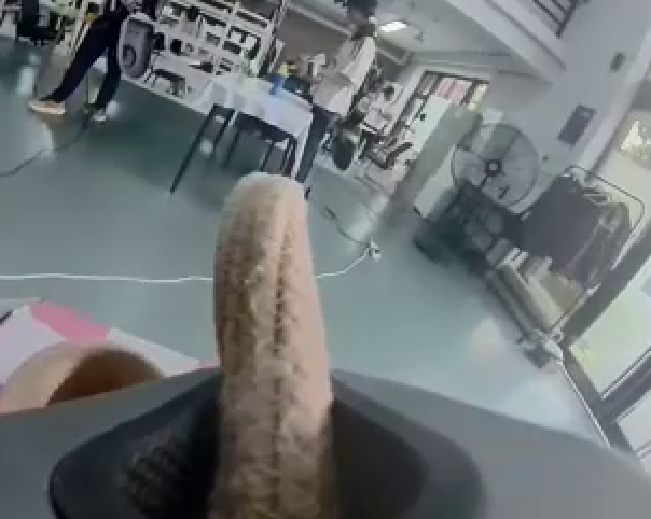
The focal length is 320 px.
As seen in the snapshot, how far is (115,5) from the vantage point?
4.909 ft

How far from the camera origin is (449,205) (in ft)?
13.88

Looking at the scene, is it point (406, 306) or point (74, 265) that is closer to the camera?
point (74, 265)

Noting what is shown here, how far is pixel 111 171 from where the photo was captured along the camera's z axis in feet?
5.51

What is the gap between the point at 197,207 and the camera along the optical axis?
6.173ft

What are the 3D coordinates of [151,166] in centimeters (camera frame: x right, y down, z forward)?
(-119.3, -62.4, 195.8)

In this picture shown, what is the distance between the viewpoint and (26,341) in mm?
215

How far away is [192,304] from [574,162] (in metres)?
3.73

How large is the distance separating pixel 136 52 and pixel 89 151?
851mm

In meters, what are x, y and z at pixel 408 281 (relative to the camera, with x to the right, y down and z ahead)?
(0.661, 0.177, 2.598)

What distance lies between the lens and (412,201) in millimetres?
4875

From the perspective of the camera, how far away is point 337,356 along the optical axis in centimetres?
154.6

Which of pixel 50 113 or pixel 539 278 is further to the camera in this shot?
pixel 539 278

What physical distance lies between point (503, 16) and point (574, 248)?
2667mm

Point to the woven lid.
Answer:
[272, 296]

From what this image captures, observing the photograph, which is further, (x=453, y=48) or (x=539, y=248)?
(x=453, y=48)

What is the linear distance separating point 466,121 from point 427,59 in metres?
2.61

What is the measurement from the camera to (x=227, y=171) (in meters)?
2.50
